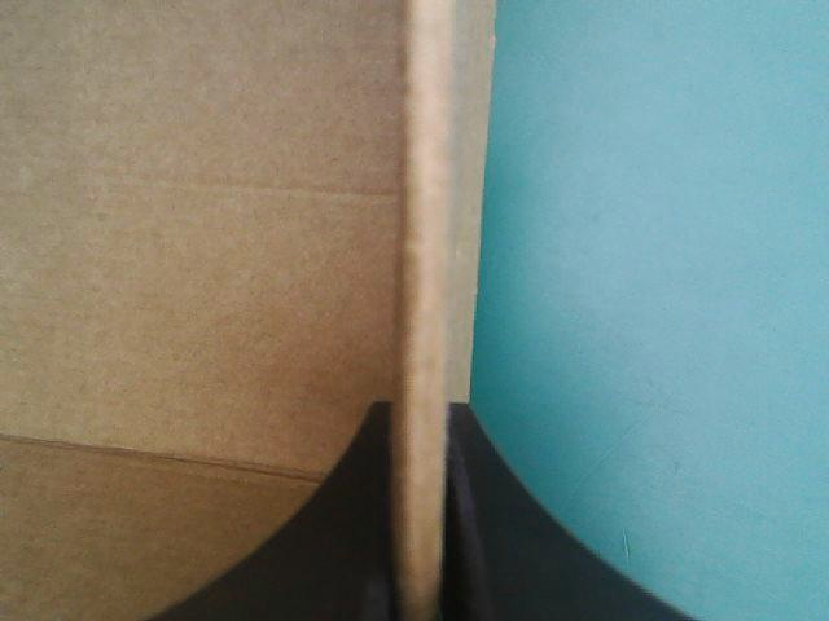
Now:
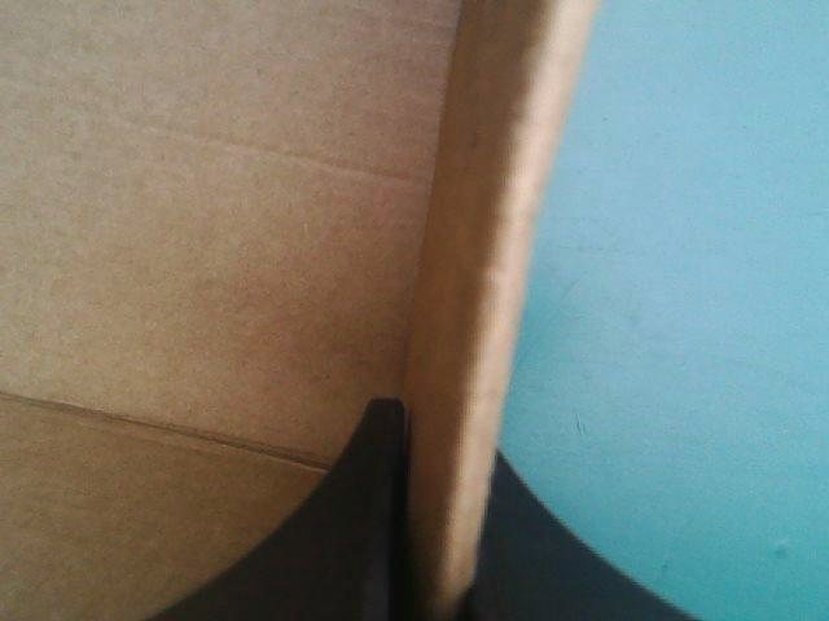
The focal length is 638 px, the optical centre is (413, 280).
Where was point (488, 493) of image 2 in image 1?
on the gripper
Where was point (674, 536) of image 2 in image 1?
out of view
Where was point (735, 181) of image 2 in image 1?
[764, 371]
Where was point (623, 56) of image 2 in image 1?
[683, 268]
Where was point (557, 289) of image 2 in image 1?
[617, 430]
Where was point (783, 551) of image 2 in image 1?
out of view
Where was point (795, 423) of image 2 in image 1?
[805, 577]
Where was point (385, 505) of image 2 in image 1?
on the gripper
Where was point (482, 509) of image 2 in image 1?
on the gripper
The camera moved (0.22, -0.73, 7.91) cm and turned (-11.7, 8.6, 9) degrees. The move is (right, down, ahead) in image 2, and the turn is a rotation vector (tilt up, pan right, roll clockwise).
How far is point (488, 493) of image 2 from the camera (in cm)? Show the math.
Same point in image 1: it moves with the camera, so can't triangulate
Depth ≈ 8.6 cm
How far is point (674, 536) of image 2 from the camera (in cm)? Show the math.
Same point in image 1: out of view, so can't triangulate
Depth ≈ 20.7 cm
